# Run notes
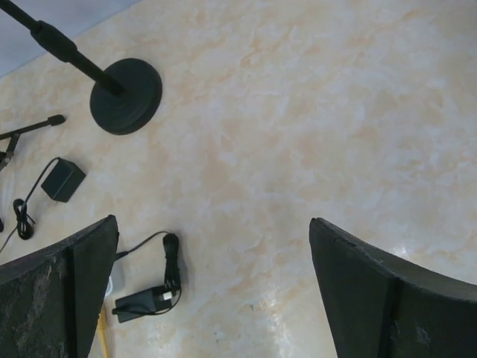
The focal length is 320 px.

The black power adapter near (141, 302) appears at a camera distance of 33.9 cm.
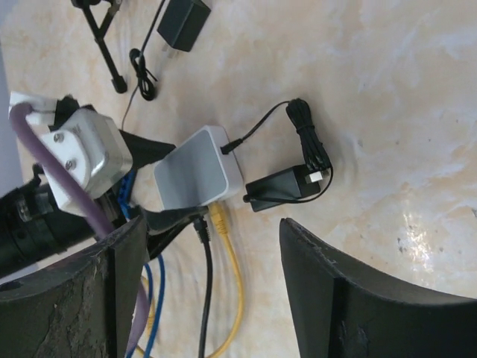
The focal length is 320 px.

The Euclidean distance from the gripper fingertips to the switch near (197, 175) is 17.8 cm.
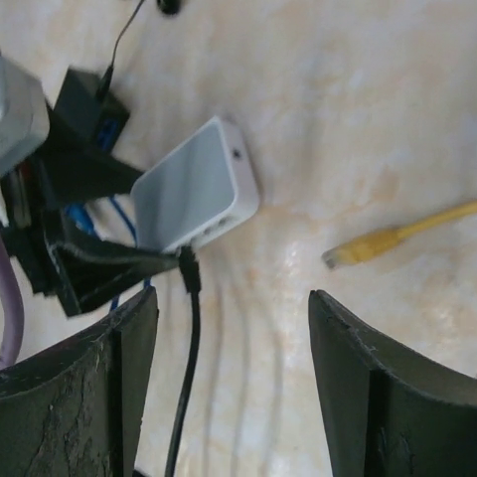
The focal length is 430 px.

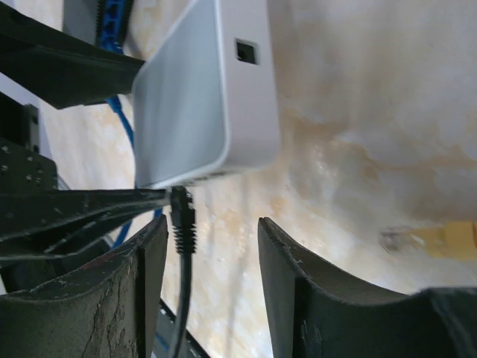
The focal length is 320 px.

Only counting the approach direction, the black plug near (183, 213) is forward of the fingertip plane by 0.9 cm.
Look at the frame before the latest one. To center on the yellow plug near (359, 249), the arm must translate right.
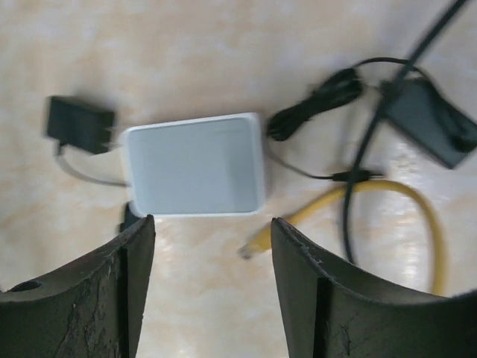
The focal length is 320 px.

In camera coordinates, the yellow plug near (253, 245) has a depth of 25.0 cm.
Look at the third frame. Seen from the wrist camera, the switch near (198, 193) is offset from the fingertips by 2.7 cm left.
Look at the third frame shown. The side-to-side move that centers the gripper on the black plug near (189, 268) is 3.4 cm left.
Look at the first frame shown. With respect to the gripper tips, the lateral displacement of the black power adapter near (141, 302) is 7.9 cm left.
